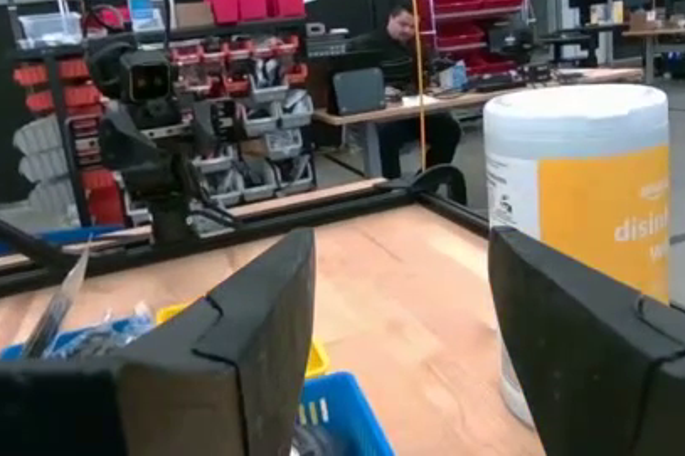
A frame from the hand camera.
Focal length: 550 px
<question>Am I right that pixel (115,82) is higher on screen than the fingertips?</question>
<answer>Yes</answer>
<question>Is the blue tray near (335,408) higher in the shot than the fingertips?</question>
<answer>No</answer>
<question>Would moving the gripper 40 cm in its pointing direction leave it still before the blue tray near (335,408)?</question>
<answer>No</answer>
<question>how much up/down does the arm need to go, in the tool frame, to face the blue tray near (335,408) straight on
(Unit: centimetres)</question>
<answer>Down by 20.9 cm</answer>
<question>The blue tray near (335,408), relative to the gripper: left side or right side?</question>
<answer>Left</answer>
